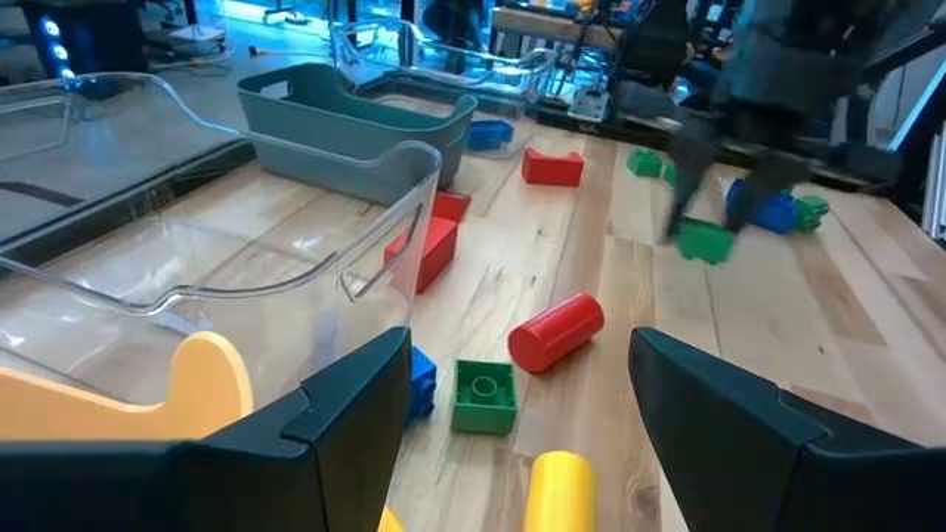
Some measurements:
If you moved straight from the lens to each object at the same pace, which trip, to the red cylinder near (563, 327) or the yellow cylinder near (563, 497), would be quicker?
The yellow cylinder

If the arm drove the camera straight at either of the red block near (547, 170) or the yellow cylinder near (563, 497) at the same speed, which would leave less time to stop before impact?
The yellow cylinder

